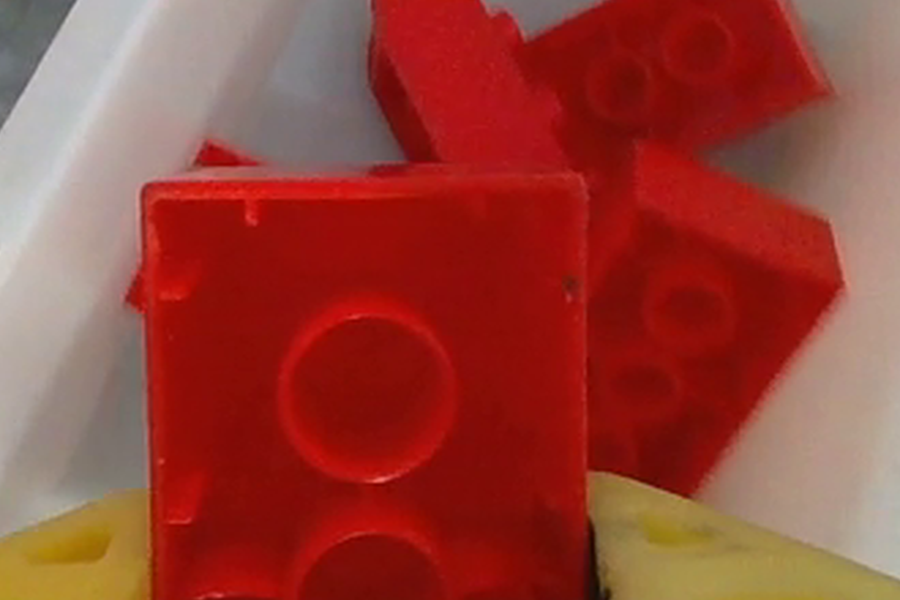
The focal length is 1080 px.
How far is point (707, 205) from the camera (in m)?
0.16
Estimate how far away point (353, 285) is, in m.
0.08
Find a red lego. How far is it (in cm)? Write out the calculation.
Position in the image: (366, 345)
Endpoints: (150, 484), (583, 480)
Size in pixels = √((583 − 150)² + (484 − 480)²) = 433 px
True size ≈ 3.1 cm
Distance from the camera = focal length × true size ÷ size in pixels = 1080 × 3.1 ÷ 433 = 7.7 cm
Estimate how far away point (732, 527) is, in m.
0.08
